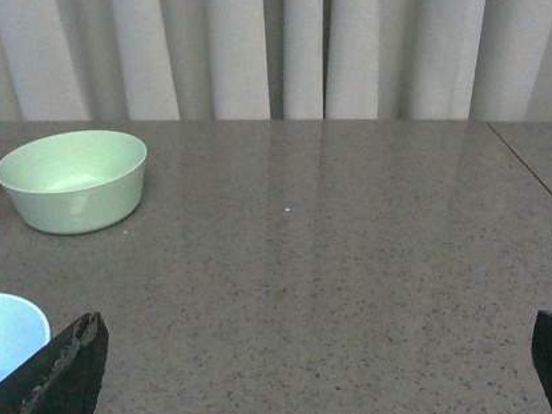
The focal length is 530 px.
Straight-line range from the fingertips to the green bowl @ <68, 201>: 0.33m.
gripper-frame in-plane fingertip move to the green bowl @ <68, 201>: Left: 0.15m, then down: 0.12m.
